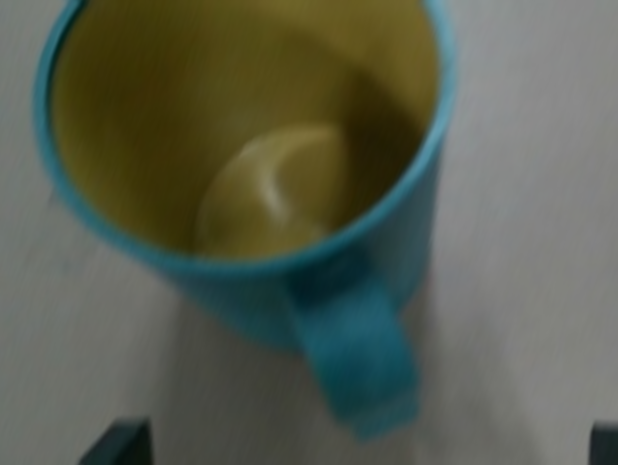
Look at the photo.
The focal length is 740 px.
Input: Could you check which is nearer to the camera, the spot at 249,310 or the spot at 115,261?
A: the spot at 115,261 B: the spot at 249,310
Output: B
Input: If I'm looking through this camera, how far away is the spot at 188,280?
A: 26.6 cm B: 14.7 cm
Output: B
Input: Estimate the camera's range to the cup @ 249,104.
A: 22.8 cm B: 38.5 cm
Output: A
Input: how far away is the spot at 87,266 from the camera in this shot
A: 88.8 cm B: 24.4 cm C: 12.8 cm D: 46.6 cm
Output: B
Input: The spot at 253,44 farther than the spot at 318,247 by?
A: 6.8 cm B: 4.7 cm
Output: A
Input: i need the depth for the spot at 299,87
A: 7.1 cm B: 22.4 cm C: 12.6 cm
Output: B
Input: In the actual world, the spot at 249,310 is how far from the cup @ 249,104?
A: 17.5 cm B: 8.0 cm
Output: B
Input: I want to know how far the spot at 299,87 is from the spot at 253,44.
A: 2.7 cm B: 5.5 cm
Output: A
